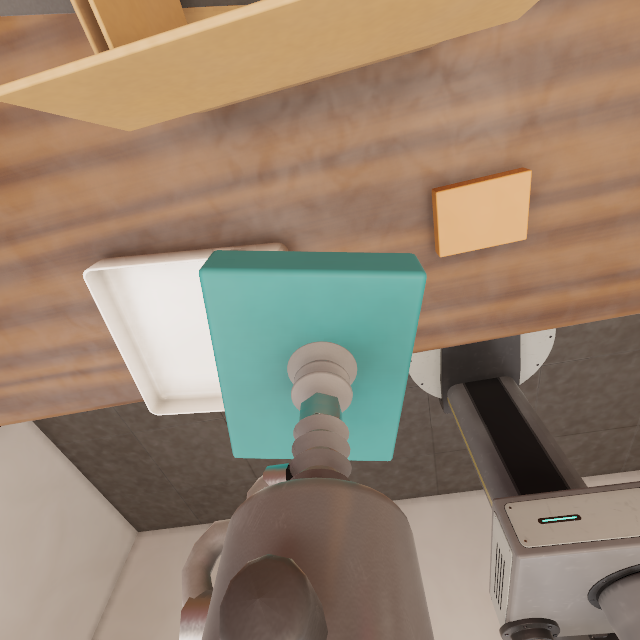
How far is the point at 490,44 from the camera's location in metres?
0.294

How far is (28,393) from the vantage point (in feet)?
1.673

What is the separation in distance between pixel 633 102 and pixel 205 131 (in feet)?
1.286

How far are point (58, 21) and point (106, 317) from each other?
0.889 ft

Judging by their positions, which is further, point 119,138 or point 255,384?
point 119,138

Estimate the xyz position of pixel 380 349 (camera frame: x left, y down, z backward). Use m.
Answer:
(-0.021, 0.010, -0.119)

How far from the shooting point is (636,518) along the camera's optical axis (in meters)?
0.444

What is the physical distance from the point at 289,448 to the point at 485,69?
350 mm

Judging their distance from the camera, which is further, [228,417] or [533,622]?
[533,622]

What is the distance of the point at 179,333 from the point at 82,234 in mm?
152

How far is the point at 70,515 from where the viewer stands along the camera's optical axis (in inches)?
66.07

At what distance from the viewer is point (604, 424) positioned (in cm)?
155.9

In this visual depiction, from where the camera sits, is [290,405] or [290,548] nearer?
[290,548]

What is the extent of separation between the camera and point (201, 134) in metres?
0.331

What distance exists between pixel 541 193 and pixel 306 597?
42.1 centimetres

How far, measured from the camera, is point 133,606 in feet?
5.711

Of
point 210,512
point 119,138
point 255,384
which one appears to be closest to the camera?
point 255,384

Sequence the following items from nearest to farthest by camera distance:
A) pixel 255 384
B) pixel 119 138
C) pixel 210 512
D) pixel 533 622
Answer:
pixel 255 384 → pixel 119 138 → pixel 533 622 → pixel 210 512

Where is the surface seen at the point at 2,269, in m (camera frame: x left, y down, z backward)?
(0.371, -0.059, -0.406)

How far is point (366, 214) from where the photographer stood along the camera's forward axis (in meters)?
0.369

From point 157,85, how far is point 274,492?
16.6 centimetres

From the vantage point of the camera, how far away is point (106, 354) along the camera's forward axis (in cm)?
47.1

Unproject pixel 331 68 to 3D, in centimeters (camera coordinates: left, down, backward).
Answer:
(-0.6, -13.1, -18.1)
